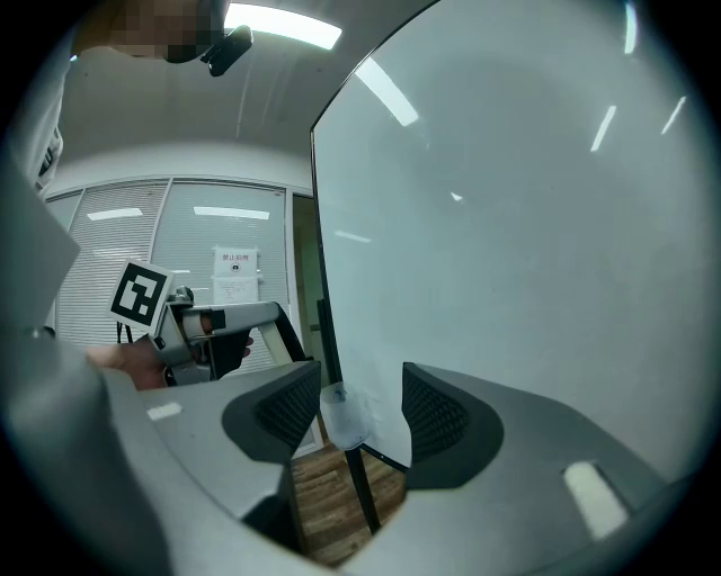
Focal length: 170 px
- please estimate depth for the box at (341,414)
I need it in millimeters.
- About 228 millimetres.
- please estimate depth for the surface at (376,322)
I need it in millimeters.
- About 247 millimetres.
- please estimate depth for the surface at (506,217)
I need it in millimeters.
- About 120 millimetres.
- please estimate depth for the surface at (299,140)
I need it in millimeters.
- About 1707 millimetres.
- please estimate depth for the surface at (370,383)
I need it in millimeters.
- About 260 millimetres.
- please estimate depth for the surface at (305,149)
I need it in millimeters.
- About 1732 millimetres.
